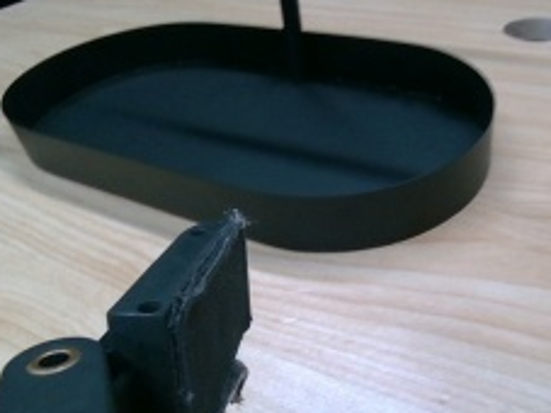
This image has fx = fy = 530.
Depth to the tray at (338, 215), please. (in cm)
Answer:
roughly 21.0 cm
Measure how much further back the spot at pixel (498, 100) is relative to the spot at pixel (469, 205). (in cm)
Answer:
roughly 7.2 cm
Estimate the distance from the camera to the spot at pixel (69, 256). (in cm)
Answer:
roughly 25.6 cm
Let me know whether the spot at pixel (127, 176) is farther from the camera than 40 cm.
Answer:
no
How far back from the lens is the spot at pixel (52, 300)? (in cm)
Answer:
roughly 23.4 cm
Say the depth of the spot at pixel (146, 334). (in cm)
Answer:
roughly 7.1 cm
